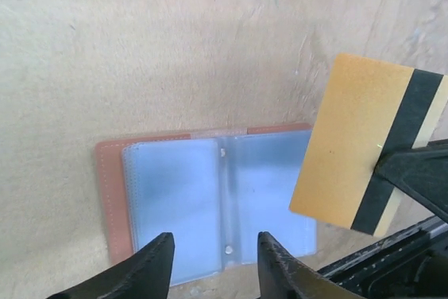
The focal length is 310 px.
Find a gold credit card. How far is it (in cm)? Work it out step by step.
Pixel: (382, 108)
Endpoints: (345, 226), (397, 64)
Apparent size = sqrt((397 - 345)^2 + (226 - 64)^2) = 170 px
Physical size: about 8.3 cm
Depth = focal length * physical size / apparent size = 310 * 8.3 / 170 = 15.1 cm
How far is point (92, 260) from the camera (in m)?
0.185
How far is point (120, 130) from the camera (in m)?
0.180
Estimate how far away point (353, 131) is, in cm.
15.0
